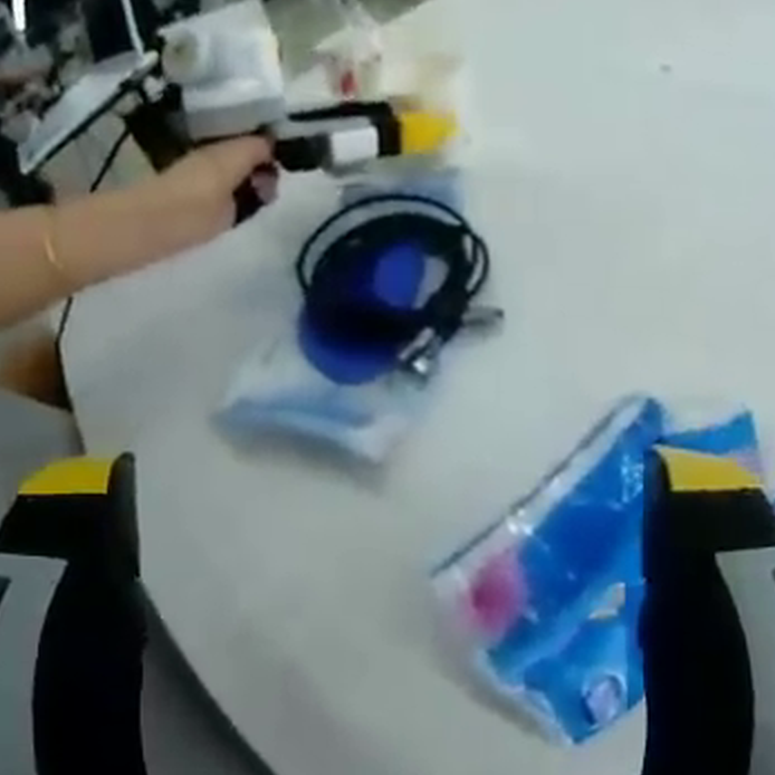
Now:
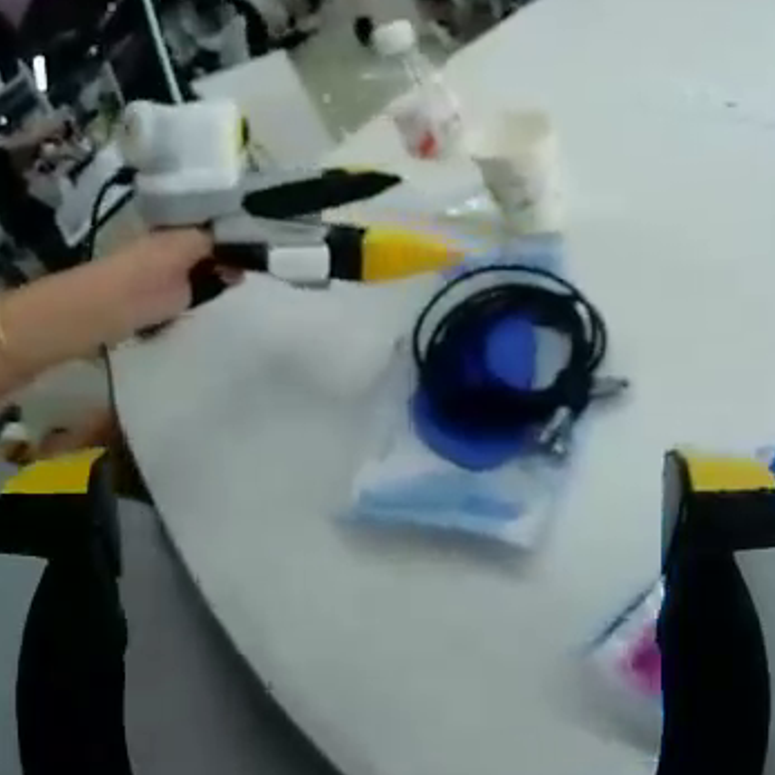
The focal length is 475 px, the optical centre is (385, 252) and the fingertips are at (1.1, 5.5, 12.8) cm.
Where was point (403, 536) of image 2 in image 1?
[270, 440]
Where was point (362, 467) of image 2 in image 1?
[243, 373]
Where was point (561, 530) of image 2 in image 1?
[417, 449]
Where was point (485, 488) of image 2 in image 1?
[348, 400]
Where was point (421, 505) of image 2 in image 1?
[287, 411]
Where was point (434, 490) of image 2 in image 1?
[302, 398]
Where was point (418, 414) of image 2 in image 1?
[301, 328]
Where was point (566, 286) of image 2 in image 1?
[456, 219]
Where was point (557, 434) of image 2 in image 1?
[420, 353]
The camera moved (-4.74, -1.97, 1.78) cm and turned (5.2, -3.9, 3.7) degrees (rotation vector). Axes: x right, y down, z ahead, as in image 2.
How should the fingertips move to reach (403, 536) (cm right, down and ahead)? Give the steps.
In image 1: (270, 440)
Lens distortion: too large to triangulate
Depth ~ 22.0 cm
Right of the camera ~ 1.0 cm
Down from the camera ~ 15.2 cm
From the fingertips = (right, down, depth) - fingertips = (1.0, 15.2, 22.0) - (1.1, 5.5, 12.8) = (-0.1, 9.7, 9.2) cm
Would closing now pinch that exact spot? no
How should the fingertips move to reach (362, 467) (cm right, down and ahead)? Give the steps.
In image 1: (243, 373)
Lens distortion: too large to triangulate
Depth ~ 25.0 cm
Right of the camera ~ -1.3 cm
Down from the camera ~ 12.3 cm
From the fingertips = (right, down, depth) - fingertips = (-1.3, 12.3, 25.0) - (1.1, 5.5, 12.8) = (-2.4, 6.8, 12.2) cm
Would closing now pinch that exact spot? no
